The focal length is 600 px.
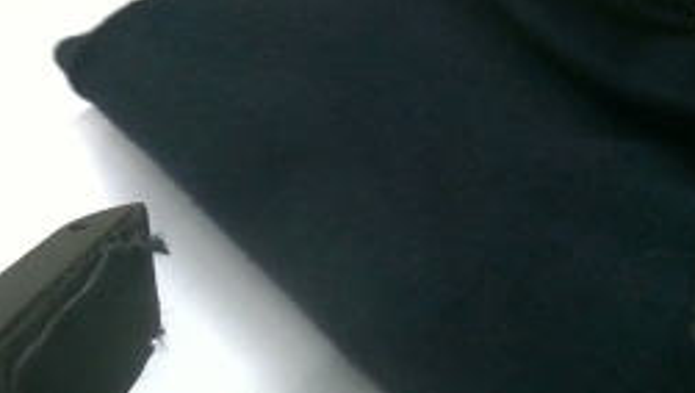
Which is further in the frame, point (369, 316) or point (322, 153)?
point (322, 153)

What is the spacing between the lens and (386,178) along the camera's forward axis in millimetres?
171

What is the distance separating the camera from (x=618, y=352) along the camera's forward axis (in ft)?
0.433

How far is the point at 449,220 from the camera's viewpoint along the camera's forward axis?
0.537 ft

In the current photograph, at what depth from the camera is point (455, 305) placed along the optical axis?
0.470 feet

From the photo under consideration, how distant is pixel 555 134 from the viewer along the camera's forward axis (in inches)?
7.22

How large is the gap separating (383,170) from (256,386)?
68mm

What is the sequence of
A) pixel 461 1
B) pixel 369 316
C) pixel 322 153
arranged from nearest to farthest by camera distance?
pixel 369 316
pixel 322 153
pixel 461 1

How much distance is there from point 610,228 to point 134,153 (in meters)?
0.150

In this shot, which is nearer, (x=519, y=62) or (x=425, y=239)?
(x=425, y=239)

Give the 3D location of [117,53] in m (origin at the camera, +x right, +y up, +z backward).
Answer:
(-0.072, 0.045, -0.189)

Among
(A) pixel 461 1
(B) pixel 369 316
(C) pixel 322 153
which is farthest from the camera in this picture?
(A) pixel 461 1

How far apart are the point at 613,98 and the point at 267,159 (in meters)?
0.112

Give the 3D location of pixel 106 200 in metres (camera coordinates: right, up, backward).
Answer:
(-0.075, -0.001, -0.190)

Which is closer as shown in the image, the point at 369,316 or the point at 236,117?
the point at 369,316

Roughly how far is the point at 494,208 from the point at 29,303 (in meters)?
0.124

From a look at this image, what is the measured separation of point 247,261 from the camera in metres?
0.179

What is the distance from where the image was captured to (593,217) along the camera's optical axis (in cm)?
16.5

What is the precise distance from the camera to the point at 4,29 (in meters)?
0.238

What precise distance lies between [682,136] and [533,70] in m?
0.051

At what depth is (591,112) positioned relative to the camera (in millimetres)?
190

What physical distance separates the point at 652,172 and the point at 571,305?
58 mm

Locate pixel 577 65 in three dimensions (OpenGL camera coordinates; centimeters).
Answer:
(7.6, 4.3, -19.6)
